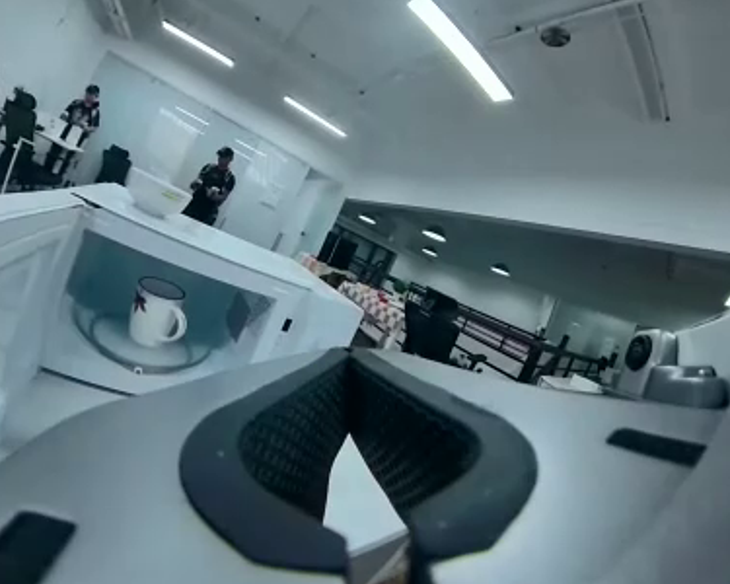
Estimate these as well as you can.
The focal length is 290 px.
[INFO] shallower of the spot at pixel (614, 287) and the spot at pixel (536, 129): the spot at pixel (536, 129)
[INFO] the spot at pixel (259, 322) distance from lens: 0.46 meters
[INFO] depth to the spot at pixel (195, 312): 0.58 meters
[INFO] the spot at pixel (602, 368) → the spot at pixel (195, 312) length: 5.88 meters
